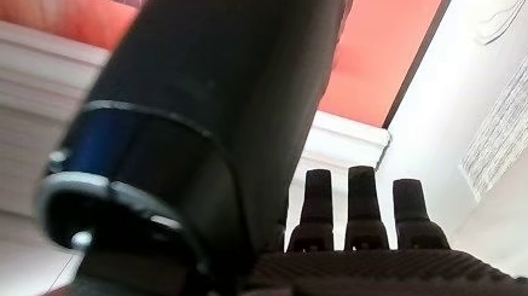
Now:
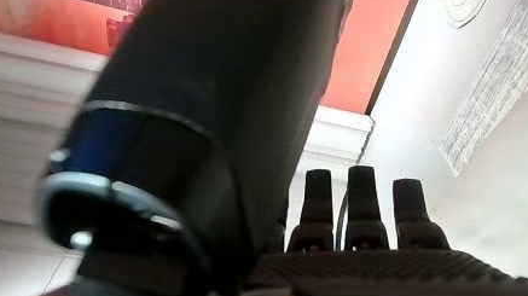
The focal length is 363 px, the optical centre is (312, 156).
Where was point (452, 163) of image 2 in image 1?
[472, 182]
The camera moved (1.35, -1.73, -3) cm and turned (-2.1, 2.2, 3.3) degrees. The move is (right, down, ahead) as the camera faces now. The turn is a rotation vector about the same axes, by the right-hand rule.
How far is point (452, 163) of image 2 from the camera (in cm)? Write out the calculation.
Match in image 1: (472, 182)
Lens distortion: small
Without the rotation = (472, 182) rotated by (2.1, -2.2, -3.3) degrees = (456, 160)
Parallax in x = 456 − 452 = 4 px, too small to triangulate
Estimated depth ≈ 186.2 cm
